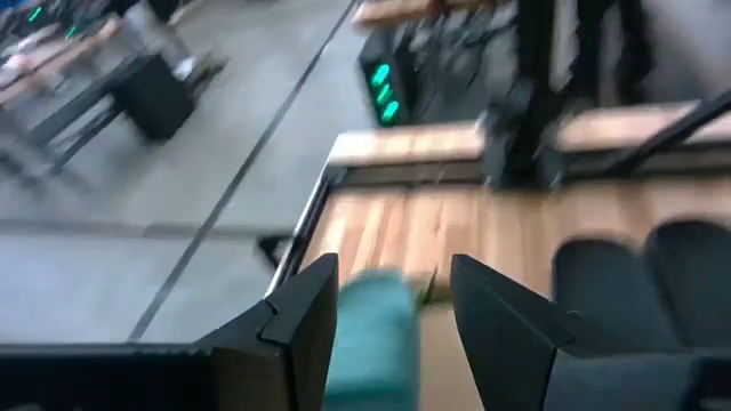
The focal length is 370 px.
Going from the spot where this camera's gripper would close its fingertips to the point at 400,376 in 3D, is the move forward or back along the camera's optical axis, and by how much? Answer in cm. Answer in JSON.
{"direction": "forward", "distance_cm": 16.0}

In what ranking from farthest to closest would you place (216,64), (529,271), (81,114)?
(216,64) > (81,114) > (529,271)

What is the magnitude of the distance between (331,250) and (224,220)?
179.0 cm

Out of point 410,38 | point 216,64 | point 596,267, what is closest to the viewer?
point 596,267

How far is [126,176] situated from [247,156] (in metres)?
1.126

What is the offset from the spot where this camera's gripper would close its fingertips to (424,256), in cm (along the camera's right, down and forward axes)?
(8.0, 5.7, 48.5)

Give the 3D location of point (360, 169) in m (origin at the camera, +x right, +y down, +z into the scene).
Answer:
(-0.016, -0.081, 0.771)

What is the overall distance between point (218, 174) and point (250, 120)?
2.157 feet

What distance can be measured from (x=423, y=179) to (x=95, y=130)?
12.048ft

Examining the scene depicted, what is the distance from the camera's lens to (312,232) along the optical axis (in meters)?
0.696

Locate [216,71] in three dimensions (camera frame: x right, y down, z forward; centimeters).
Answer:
(-167.3, -151.8, 406.0)

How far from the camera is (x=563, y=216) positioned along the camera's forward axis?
22.64 inches

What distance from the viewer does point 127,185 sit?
2.875 metres

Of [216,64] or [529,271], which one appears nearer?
[529,271]

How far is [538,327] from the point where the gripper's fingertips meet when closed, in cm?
5.0

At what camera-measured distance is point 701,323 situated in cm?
26.5

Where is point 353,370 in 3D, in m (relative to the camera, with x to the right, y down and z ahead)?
(-0.011, 0.122, 0.278)

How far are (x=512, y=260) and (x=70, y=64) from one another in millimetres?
3622

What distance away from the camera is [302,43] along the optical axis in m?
3.980

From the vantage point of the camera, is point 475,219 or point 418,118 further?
point 418,118

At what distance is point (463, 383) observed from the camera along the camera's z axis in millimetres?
309

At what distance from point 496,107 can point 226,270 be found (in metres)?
1.720

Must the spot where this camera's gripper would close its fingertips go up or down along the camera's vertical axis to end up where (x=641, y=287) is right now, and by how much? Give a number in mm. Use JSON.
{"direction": "down", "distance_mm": 44}

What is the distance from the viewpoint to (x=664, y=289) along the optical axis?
28.8 centimetres

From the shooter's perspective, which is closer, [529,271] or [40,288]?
[529,271]

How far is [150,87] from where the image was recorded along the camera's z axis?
3.036m

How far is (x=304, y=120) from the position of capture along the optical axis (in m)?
2.838
